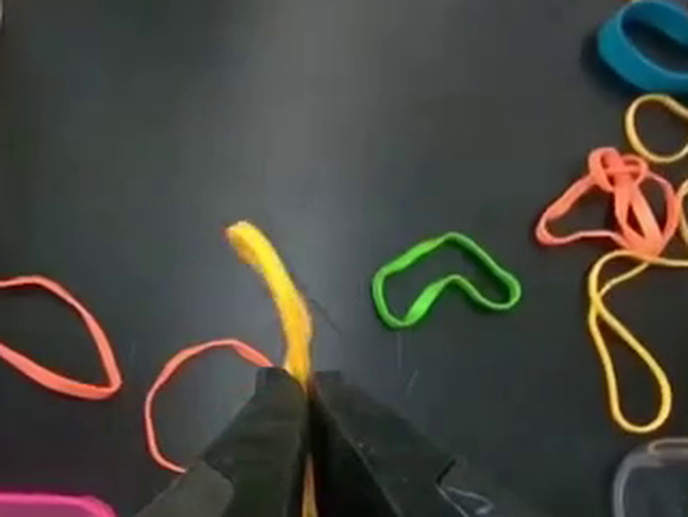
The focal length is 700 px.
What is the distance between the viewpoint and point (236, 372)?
27.9 centimetres

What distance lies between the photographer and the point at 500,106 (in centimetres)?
34.5

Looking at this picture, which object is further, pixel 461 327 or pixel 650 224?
pixel 650 224

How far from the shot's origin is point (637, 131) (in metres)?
0.366

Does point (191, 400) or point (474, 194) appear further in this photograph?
point (474, 194)

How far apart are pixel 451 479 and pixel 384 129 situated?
0.265 m

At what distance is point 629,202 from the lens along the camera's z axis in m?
0.349

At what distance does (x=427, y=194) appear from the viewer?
323 millimetres

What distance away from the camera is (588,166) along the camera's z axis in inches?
13.86

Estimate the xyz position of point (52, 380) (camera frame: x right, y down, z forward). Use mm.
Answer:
(-112, 47, 253)

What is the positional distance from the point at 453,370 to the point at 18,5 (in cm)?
24.5

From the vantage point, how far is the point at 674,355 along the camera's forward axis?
0.345 metres

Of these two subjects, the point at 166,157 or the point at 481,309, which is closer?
the point at 166,157

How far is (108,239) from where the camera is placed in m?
0.275

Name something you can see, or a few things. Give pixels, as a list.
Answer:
- yellow rubber band [277, 294]

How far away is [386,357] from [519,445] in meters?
0.070

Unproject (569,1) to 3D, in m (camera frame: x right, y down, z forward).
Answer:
(0.111, -0.129, 0.370)

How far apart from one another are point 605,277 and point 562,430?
2.92 inches
